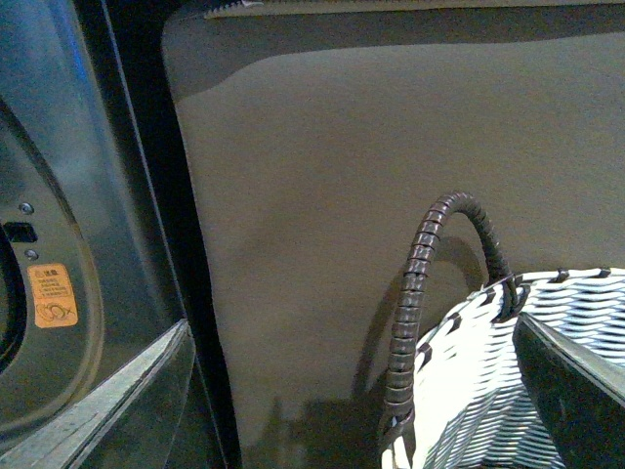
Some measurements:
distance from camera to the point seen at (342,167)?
9.8in.

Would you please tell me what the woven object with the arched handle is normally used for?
It is normally used for holding, storing or carrying things.

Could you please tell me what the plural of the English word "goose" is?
Geese

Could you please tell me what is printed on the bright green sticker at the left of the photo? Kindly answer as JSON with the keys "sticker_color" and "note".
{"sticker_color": "orange", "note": "The sticker at the left is orange rather than green, and its small print is not clearly readable."}

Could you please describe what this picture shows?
The picture shows a striped woven basket with a dark wrapped handle in front of a plain grey surface, with a metallic surface bearing a round, door-like shape and a small sticker at the left, and gripper fingers at the lower edges.

